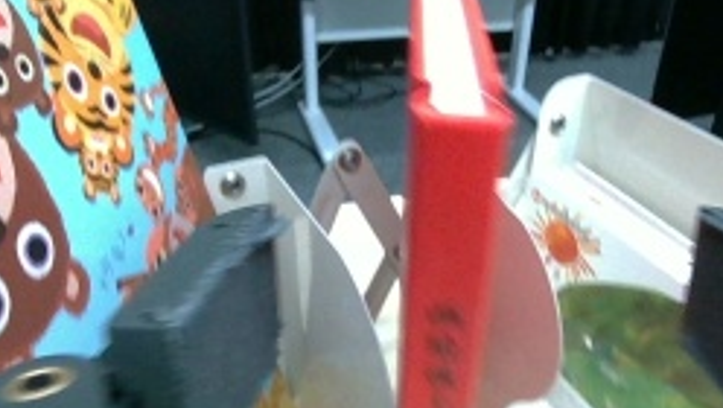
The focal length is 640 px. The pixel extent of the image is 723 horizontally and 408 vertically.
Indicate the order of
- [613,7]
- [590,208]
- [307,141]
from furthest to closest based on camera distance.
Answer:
[613,7] > [307,141] > [590,208]

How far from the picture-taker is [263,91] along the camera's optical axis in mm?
2248

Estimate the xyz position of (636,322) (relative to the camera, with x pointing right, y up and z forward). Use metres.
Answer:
(0.126, -0.054, 0.277)

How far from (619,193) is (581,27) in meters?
2.635

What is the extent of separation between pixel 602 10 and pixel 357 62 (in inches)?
43.16

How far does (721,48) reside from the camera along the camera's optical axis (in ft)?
5.274

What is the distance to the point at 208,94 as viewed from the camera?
177.2 cm

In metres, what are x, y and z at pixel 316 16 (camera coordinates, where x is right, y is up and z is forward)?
(-0.135, 0.584, 1.989)

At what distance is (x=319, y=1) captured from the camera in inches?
77.61

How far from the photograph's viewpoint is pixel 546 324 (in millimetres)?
214

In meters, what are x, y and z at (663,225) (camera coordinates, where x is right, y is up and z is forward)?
(0.126, -0.009, 0.253)

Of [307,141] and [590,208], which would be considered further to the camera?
[307,141]

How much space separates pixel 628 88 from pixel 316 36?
4.157ft

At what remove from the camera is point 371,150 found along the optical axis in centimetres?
198.5

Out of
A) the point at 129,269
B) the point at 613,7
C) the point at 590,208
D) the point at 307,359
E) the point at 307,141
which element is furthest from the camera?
the point at 613,7

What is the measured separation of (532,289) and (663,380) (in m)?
0.102

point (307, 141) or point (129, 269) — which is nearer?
point (129, 269)

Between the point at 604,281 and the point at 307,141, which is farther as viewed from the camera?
the point at 307,141

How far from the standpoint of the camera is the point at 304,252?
22.6 centimetres

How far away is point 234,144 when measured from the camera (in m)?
1.933

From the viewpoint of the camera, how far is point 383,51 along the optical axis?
252.2 cm

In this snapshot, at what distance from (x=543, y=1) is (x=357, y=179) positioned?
8.428ft

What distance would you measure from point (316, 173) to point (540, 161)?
4.999 ft
